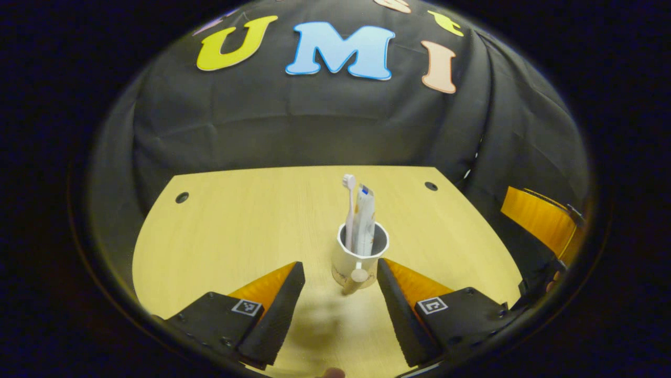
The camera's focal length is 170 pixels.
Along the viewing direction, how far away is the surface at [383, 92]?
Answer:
approx. 15.0 inches
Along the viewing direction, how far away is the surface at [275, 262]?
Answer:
approx. 9.8 inches
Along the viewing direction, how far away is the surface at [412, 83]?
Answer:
approx. 14.3 inches
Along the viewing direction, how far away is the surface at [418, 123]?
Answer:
approx. 18.1 inches
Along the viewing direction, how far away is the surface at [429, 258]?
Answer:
approx. 10.6 inches
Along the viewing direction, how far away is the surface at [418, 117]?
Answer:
approx. 17.6 inches
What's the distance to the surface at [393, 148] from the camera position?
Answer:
approx. 20.4 inches
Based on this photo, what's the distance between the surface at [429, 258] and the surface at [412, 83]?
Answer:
approx. 20.9 inches
